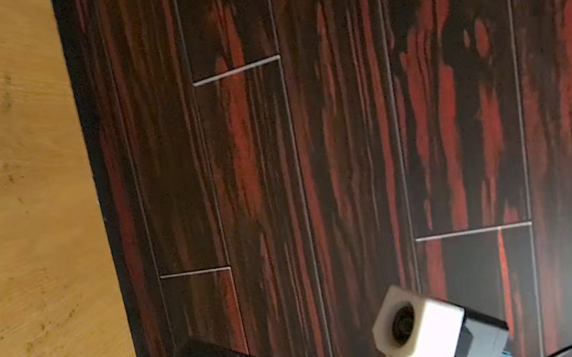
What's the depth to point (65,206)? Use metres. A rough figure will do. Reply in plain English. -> Relative to the camera, point (65,206) sits at a depth of 0.50 metres.
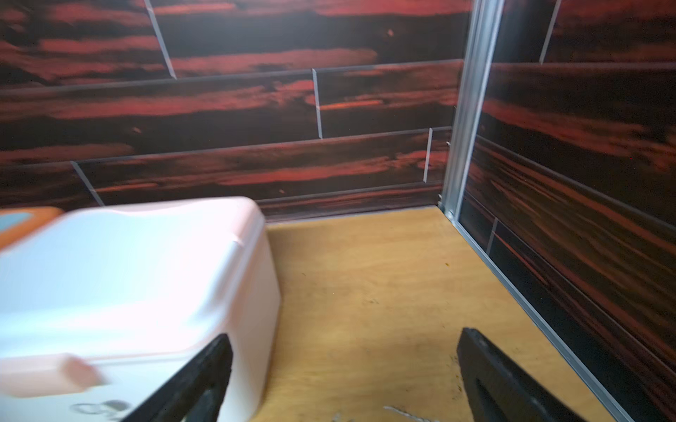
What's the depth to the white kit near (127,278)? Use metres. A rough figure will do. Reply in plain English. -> Relative to the camera, the white kit near (127,278) sits at a depth of 0.18 metres.
